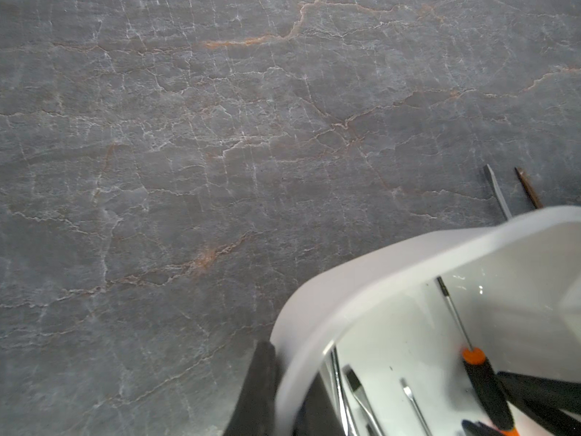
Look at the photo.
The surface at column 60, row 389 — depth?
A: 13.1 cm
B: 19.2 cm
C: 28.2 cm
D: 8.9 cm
A
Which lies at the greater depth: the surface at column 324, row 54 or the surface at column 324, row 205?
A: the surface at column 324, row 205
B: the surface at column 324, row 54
B
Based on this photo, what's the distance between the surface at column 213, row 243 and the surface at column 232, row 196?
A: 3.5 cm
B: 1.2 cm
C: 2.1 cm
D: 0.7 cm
A
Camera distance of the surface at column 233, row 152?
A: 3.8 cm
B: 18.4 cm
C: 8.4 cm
B
